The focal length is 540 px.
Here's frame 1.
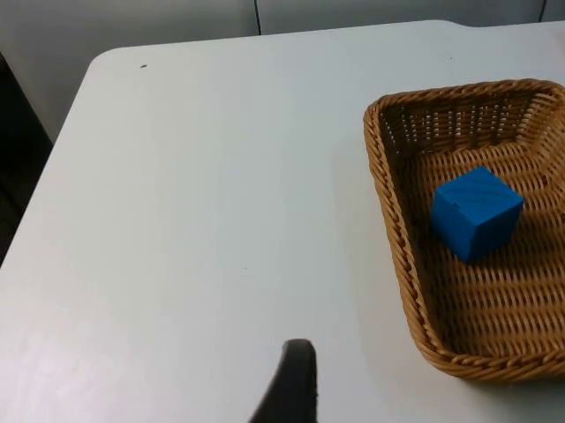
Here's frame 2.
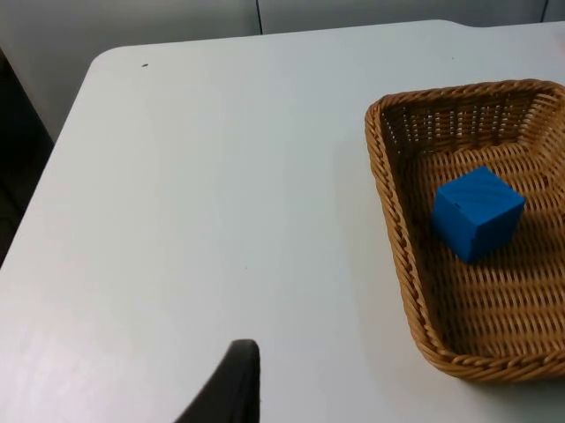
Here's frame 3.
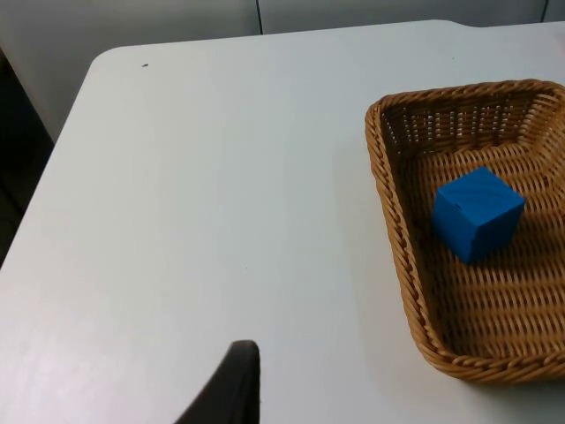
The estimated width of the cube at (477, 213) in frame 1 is 73 mm.
